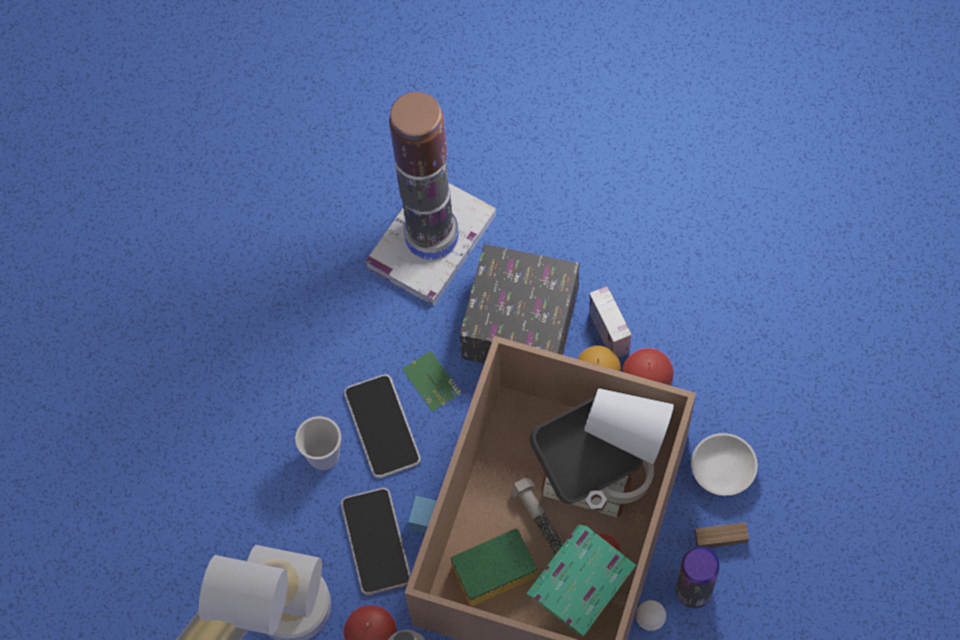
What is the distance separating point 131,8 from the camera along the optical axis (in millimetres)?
3197

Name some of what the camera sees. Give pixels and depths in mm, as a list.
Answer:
- phone (375, 541): 2794 mm
- block (722, 535): 2767 mm

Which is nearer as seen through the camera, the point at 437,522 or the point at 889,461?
the point at 437,522

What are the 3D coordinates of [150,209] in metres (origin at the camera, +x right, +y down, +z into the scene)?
(-0.526, -0.176, 3.040)

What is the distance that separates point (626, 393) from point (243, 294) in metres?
0.637

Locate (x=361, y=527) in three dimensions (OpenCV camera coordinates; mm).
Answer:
(-174, 305, 2804)

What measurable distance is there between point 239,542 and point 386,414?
0.953 ft

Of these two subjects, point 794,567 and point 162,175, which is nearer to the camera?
point 794,567

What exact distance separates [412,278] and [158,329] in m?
0.402

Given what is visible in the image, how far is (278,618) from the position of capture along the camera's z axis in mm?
2433

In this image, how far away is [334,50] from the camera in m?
3.150

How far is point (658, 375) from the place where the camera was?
2824 mm

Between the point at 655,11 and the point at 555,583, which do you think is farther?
the point at 655,11

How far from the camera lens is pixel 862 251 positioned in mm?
2969

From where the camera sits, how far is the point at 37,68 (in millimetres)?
3155

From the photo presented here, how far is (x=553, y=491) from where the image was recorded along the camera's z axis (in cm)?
277.1

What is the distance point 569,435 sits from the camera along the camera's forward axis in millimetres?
2728

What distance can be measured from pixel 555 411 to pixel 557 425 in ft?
0.482
